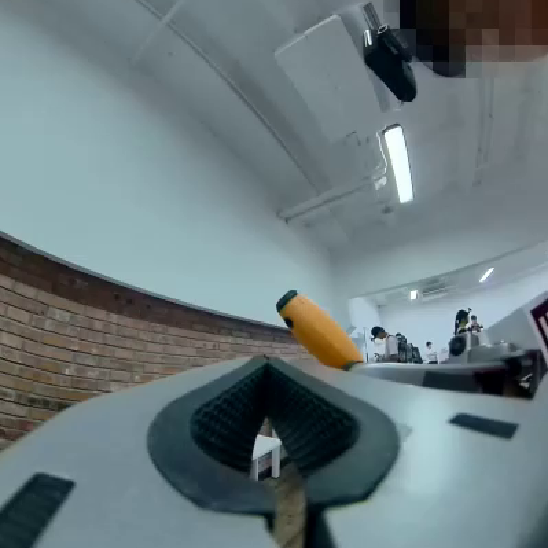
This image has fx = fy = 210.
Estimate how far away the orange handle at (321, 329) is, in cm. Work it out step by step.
Real size ~ 2.6 cm
Edges: (304, 347), (333, 319)
Apparent size = sqrt((333 - 304)**2 + (347 - 319)**2) = 40 px
Distance from the camera = focal length * real size / apparent size = 210 * 2.6 / 40 = 13.7 cm
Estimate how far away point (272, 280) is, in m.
2.077
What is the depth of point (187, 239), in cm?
136.1
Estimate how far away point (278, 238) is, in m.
2.422
